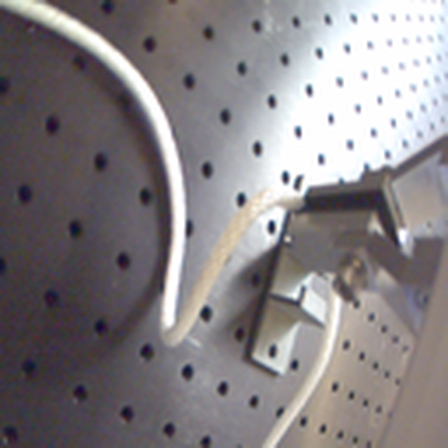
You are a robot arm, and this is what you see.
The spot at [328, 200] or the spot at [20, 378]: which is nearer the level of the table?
It's the spot at [20, 378].
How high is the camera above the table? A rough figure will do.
It's 16 cm up.
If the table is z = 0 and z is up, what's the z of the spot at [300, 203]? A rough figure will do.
It's 6 cm up.
